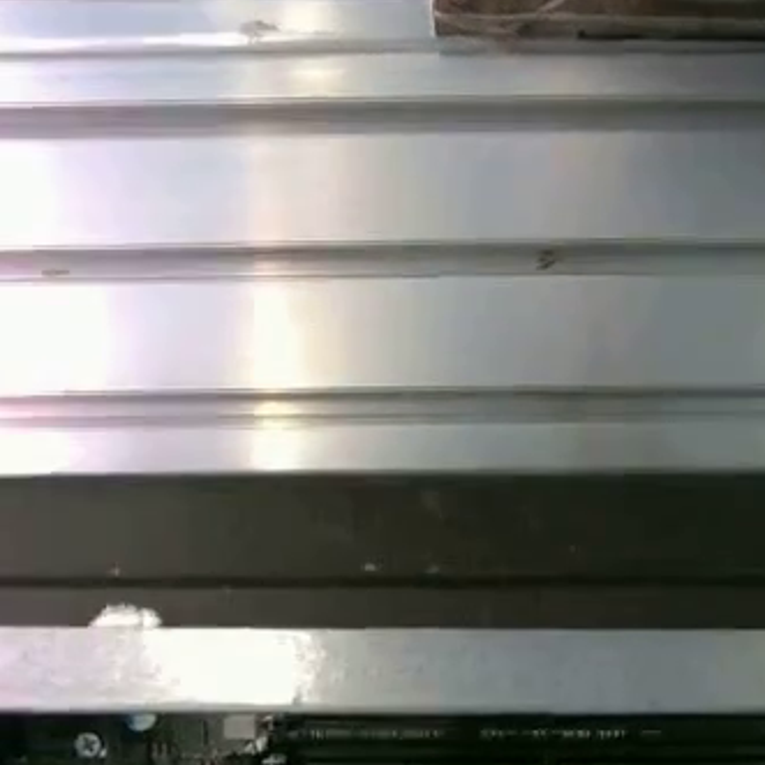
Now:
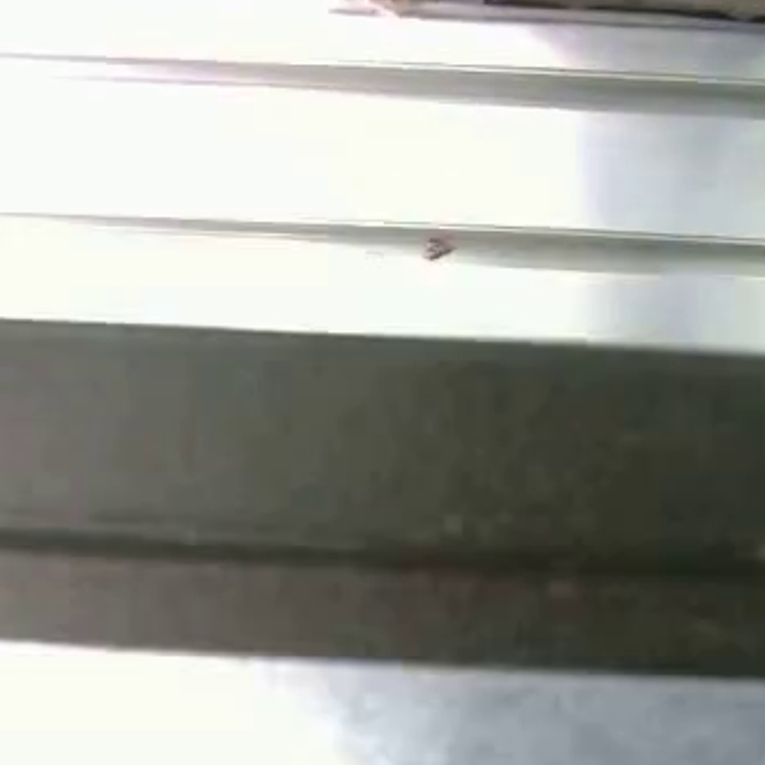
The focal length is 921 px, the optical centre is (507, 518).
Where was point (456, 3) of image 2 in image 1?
[554, 40]
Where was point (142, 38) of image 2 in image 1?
[277, 84]
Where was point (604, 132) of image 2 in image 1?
[689, 148]
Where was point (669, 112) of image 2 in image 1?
[745, 127]
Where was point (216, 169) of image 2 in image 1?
[352, 199]
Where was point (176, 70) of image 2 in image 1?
[310, 112]
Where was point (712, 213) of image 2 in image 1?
out of view
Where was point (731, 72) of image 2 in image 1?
out of view
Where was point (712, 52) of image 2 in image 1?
out of view
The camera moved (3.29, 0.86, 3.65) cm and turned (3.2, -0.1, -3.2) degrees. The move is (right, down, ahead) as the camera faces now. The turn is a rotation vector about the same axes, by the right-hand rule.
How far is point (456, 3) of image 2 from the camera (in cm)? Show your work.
Match in image 1: (554, 40)
Lens distortion: small
Corrected for the turn = (554, 40) rotated by (-3.2, 0.1, 3.2) degrees = (579, 107)
Disparity in x = 579 - 456 = 123 px
Pixels from centre = 579 - 507 = 72 px
Depth = (focal length · move right - pixels from centre · move ahead) / disparity = (921 · 3.29 - 72 · 3.65) / 123 = (3030.09 - 262.8) / 123 = 2767.29 / 123 = 22.5 cm
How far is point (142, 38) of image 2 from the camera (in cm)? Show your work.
Match in image 1: (277, 84)
Lens distortion: small
Corrected for the turn = (277, 84) rotated by (-3.2, 0.1, 3.2) degrees = (307, 134)
Disparity in x = 307 - 142 = 165 px
Pixels from centre = 307 - 507 = -200 px
Depth = (focal length · move right - pixels from centre · move ahead) / disparity = (921 · 3.29 - (-200) · 3.65) / 165 = (3030.09 - (-730)) / 165 = 3760.09 / 165 = 22.8 cm
